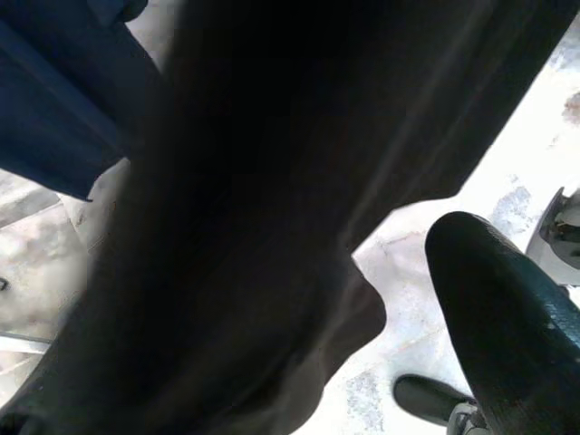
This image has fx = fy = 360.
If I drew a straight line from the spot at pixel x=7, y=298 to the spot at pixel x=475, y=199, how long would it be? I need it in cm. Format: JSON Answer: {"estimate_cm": 106.5}
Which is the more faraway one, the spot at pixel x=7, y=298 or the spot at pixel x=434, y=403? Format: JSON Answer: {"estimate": "spot at pixel x=7, y=298"}
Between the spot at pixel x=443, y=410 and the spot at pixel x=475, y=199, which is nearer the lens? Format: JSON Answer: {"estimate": "spot at pixel x=443, y=410"}
